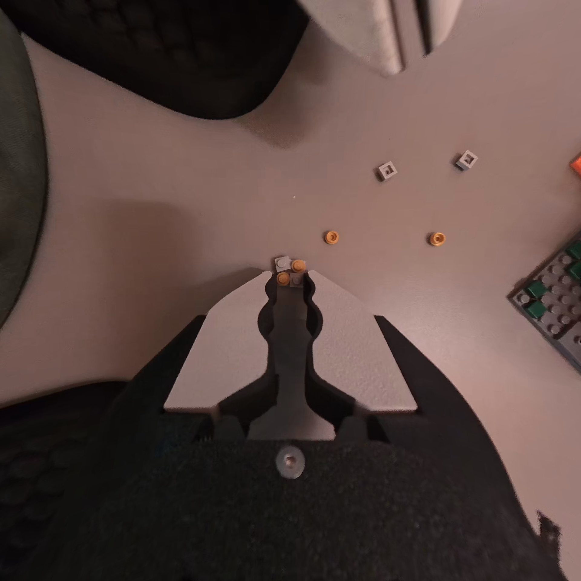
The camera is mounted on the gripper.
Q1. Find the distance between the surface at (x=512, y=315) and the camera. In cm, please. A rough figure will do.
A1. 14 centimetres

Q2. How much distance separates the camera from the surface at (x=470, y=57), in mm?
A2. 146 millimetres

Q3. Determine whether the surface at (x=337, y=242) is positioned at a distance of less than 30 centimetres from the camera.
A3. Yes

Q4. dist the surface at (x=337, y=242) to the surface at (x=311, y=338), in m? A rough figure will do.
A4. 0.06 metres

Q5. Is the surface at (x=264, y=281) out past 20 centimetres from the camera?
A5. No

